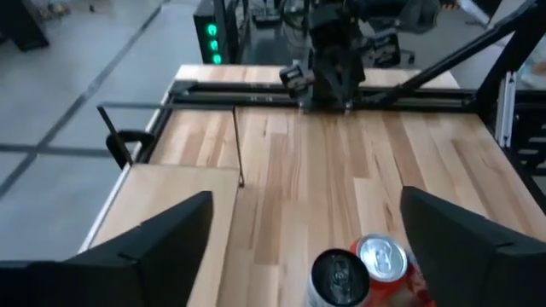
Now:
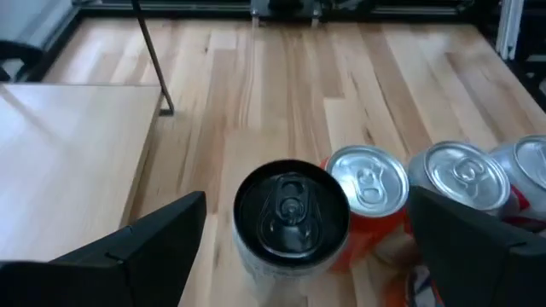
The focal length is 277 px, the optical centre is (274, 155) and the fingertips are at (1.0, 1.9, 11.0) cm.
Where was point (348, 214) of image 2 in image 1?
[369, 278]
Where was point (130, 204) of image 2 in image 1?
[224, 261]
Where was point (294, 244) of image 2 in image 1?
[341, 296]
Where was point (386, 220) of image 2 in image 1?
[393, 283]
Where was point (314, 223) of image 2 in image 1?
[351, 285]
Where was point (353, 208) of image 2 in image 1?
[372, 274]
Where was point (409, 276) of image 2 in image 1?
out of view
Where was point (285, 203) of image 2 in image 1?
[336, 273]
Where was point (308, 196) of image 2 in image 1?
[349, 270]
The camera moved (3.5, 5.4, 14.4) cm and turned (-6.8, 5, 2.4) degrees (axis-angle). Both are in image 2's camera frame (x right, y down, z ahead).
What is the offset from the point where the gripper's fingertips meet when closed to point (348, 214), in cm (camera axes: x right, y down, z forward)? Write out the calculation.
Same point in image 1: (369, 278)
Lens distortion: small, but the shift is too small to rely on once the turn is undone
Depth ≈ 12.7 cm
Right of the camera = (x - centre x) · depth / focal length = (348 - 274) · 12.7 / 277 = 3.4 cm
Down from the camera = (y - centre y) · depth / focal length = (214 - 155) · 12.7 / 277 = 2.7 cm
Offset = (right, down, depth) - fingertips = (3.4, 2.7, 12.7) - (1.0, 1.9, 11.0) = (2.4, 0.8, 1.7) cm
Would closing now pinch that exact spot? maybe
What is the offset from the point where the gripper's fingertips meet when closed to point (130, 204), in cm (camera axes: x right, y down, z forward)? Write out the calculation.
Same point in image 1: (224, 261)
Lens distortion: small
With the camera's turn undone = (224, 261) rotated by (6.8, -5, -2.4) degrees = (205, 229)
Parallax in x = 205 - 130 = 75 px
Pixels from centre = 205 - 274 = -69 px
Depth = (focal length · move right - pixels from centre · move ahead) / parallax = (277 · 3.5 - (-69) · 14.4) / 75 = (969.5 - (-993.6)) / 75 = 1963.1 / 75 = 26.2 cm
Right of the camera = (x - centre x) · depth / focal length = (130 - 274) · 26.2 / 277 = -13.6 cm
Down from the camera = (y - centre y) · depth / focal length = (204 - 155) · 26.2 / 277 = 4.6 cm
Offset = (right, down, depth) - fingertips = (-13.6, 4.6, 26.2) - (1.0, 1.9, 11.0) = (-14.6, 2.7, 15.2) cm
Would closing now pinch that exact spot? no
